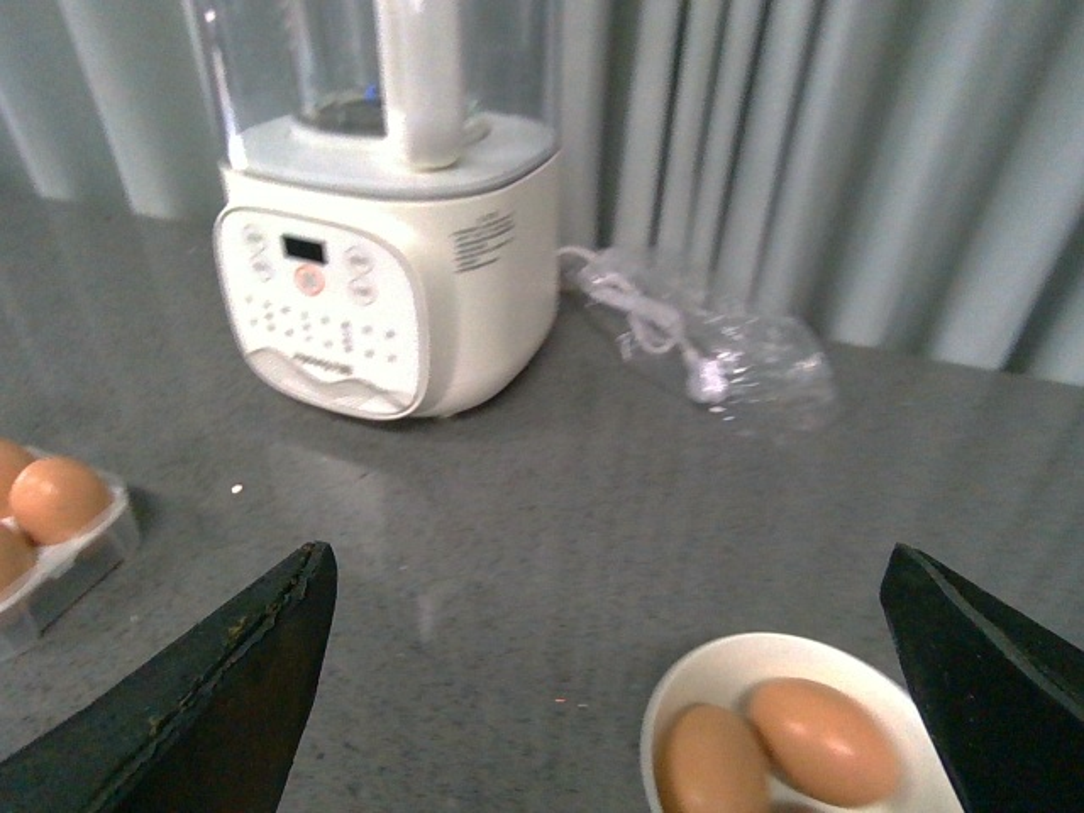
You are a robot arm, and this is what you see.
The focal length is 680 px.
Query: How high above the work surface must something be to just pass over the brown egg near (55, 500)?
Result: Its top is 2.6 inches up.
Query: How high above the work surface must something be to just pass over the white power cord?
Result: Its top is 2.7 inches up.
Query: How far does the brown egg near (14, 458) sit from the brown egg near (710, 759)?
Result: 16.0 inches
